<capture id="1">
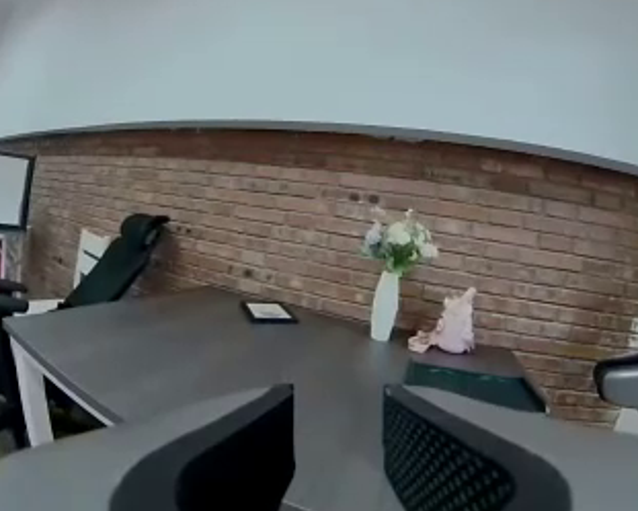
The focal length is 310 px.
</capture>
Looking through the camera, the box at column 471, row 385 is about 510 millimeters away.
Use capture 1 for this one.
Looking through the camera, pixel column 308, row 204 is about 1137 millimeters away.
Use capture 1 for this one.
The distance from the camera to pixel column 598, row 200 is 808 millimeters.
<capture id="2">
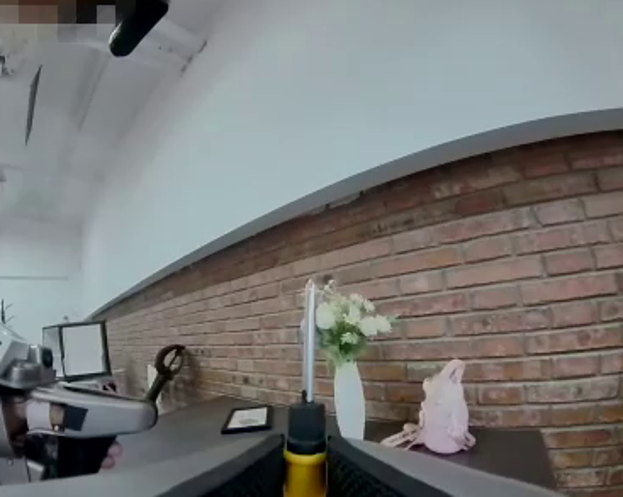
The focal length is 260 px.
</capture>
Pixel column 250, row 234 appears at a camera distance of 970 millimeters.
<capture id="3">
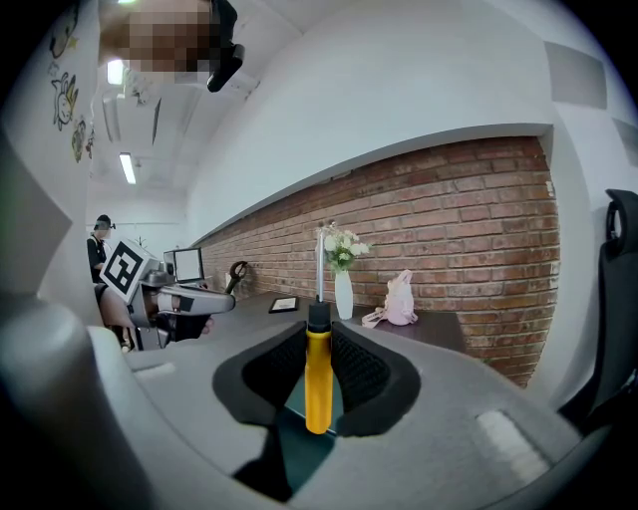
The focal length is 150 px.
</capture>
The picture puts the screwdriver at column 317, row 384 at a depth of 94 millimeters.
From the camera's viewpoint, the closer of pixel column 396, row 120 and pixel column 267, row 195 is pixel column 396, row 120.
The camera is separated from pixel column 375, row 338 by 81 millimeters.
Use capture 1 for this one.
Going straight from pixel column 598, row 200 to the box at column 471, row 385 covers 845 millimeters.
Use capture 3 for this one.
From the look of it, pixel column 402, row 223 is 584 millimeters from the camera.
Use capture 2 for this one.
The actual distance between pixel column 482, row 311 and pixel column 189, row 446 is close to 843 millimeters.
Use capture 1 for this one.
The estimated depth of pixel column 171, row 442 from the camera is 69 millimeters.
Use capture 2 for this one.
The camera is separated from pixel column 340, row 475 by 72 millimeters.
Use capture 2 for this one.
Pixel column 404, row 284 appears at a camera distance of 659 millimeters.
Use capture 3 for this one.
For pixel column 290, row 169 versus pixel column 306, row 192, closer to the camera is pixel column 290, row 169.
